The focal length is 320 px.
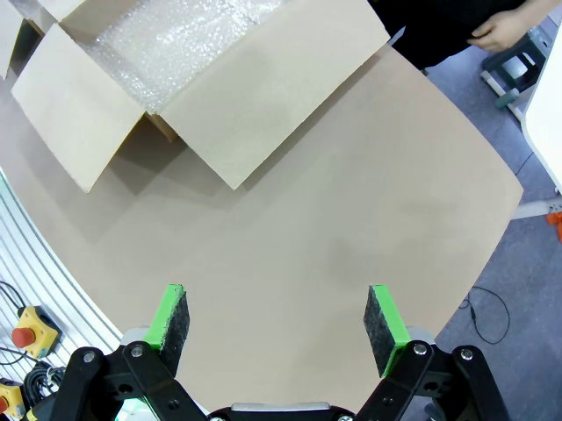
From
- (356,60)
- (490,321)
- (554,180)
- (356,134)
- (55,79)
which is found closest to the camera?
(55,79)

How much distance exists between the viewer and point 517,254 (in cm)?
138.8

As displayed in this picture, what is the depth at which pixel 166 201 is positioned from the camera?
403 millimetres

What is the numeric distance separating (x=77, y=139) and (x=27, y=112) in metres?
0.148

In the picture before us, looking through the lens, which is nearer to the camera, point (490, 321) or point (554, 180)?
point (554, 180)

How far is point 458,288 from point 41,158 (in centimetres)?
67.7

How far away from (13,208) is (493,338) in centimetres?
199.6

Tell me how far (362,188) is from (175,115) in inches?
10.17

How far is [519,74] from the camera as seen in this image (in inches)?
54.82

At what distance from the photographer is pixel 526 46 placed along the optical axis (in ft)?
3.598

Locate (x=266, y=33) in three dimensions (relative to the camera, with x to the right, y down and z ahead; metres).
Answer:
(-0.018, -0.222, 0.340)

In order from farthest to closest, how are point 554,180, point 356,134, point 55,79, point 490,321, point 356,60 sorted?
point 490,321
point 554,180
point 356,134
point 356,60
point 55,79

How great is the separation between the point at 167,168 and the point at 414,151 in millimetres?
353

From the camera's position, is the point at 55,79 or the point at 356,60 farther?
the point at 356,60

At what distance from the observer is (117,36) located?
408mm

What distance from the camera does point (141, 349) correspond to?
0.089m

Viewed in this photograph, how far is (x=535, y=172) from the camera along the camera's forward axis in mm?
1428

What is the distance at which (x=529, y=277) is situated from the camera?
1381mm

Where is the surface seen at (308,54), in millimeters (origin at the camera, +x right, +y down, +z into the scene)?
(34, -205, 364)

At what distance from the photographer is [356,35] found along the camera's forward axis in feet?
1.262

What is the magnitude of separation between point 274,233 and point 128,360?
0.328 metres

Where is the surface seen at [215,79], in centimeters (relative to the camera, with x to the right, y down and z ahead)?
(-7.5, -15.6, 33.2)
